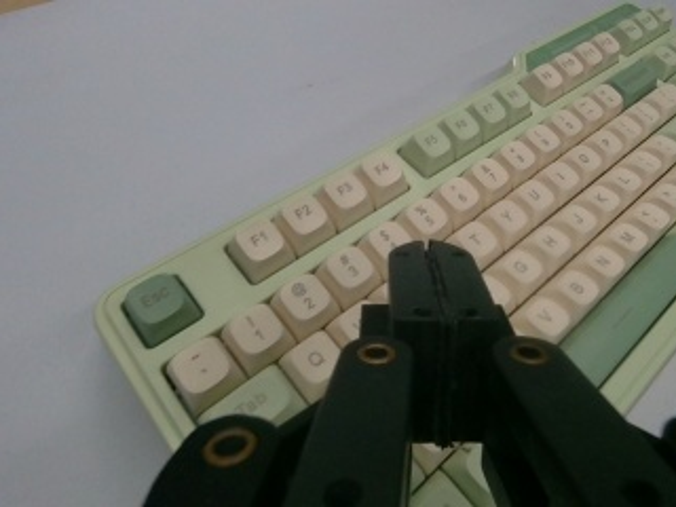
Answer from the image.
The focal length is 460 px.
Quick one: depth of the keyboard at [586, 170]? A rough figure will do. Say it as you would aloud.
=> Twenty centimetres
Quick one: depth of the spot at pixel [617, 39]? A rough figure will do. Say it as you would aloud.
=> Twenty-six centimetres
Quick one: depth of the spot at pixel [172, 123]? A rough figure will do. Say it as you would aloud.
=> Twenty-five centimetres
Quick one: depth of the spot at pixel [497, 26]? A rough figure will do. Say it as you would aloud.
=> Thirty-three centimetres
